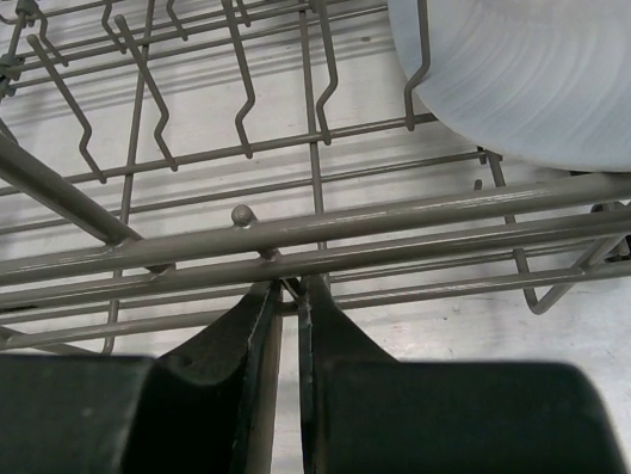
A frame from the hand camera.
* **distance from the surface at (x=463, y=351) to the surface at (x=223, y=209):** 15.5cm.
* **the surface at (x=119, y=259) depth from viewpoint:** 10.9cm.
* **the surface at (x=243, y=222) distance from viewpoint:** 11.1cm.
